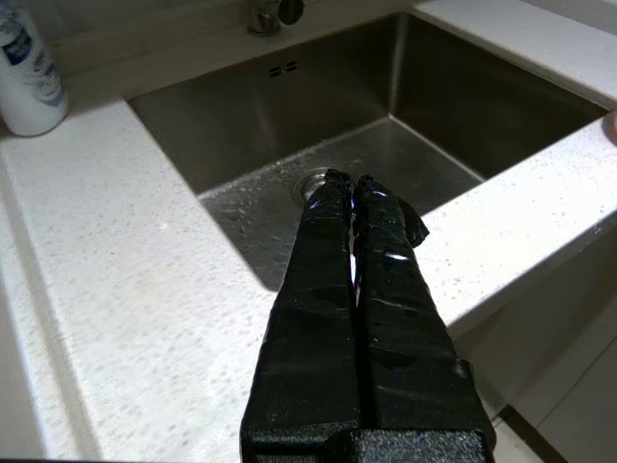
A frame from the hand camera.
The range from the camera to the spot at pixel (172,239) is 43 cm.
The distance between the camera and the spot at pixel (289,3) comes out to 65 cm.
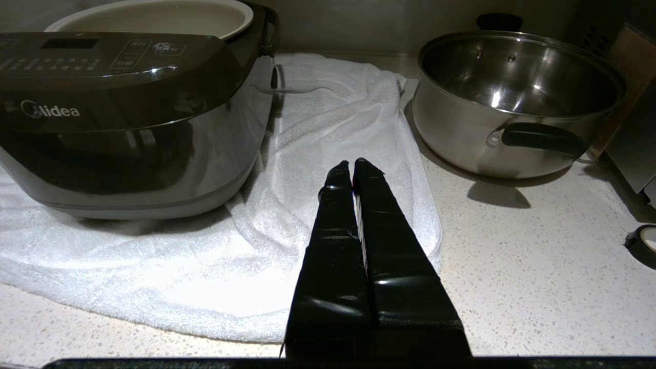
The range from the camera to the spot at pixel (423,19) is 61 cm.
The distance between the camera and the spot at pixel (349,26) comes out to 64 cm.
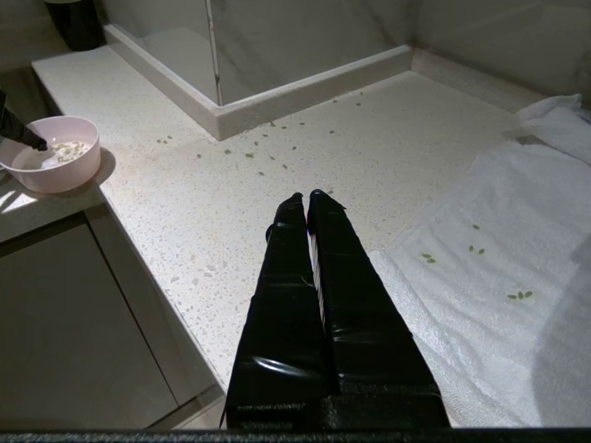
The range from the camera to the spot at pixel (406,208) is 47 cm.
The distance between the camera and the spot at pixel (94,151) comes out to 49 cm.
